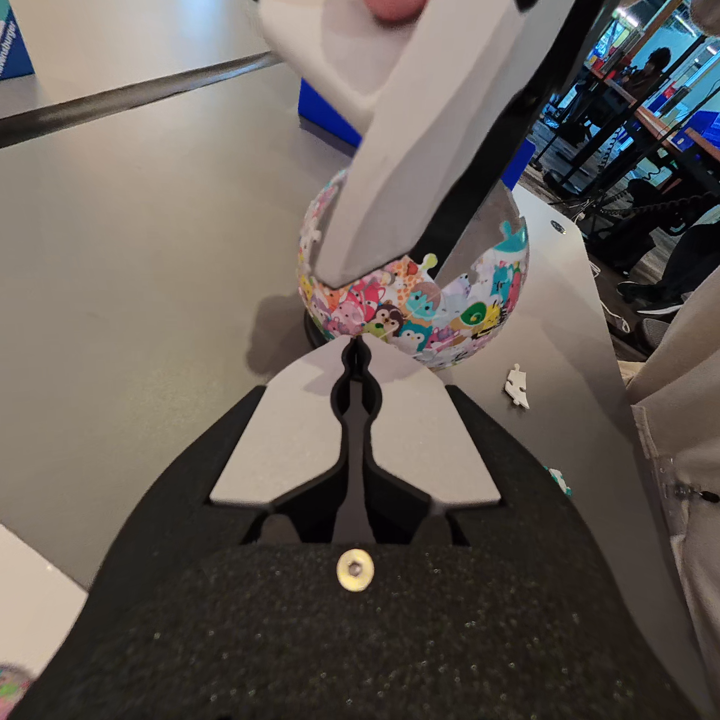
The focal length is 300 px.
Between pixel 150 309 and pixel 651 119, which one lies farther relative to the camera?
pixel 651 119

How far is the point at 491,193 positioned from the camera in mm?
122

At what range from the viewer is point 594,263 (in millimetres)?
2600

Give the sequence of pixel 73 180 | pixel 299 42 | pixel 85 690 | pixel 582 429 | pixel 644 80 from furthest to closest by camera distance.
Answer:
pixel 644 80 > pixel 582 429 > pixel 73 180 > pixel 299 42 > pixel 85 690

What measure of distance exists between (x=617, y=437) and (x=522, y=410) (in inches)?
4.97

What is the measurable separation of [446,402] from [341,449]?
0.114ft

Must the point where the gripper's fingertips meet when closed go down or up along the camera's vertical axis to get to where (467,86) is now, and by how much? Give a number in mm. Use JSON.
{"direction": "up", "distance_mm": 38}

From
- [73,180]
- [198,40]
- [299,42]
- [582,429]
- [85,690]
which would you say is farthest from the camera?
[198,40]

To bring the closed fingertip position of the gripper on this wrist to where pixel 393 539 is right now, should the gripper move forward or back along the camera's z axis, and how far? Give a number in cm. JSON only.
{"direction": "forward", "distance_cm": 2.6}

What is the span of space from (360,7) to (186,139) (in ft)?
0.941

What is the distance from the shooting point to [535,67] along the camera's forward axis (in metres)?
0.069

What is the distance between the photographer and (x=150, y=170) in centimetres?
23.4

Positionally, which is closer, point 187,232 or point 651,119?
point 187,232

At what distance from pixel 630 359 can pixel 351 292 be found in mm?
2482

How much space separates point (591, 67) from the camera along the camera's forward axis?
3396 mm

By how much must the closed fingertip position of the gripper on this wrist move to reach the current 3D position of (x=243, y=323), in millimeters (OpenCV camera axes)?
(-76, -15, 58)

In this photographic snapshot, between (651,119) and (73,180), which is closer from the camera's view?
(73,180)

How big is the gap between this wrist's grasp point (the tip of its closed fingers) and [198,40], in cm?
48.0

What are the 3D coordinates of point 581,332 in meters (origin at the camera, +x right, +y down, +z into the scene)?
(0.282, -0.036, 0.386)

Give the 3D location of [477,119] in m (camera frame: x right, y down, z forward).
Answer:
(0.023, -0.047, 0.058)

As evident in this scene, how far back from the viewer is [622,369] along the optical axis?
42.2 centimetres

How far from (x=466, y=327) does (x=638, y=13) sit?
21.155 ft

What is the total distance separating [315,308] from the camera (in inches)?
5.94

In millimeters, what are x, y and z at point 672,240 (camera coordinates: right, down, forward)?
(3669, -1404, 3550)

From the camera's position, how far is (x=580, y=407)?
0.999 feet

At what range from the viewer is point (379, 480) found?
0.069 meters

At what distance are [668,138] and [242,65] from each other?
323.7 centimetres
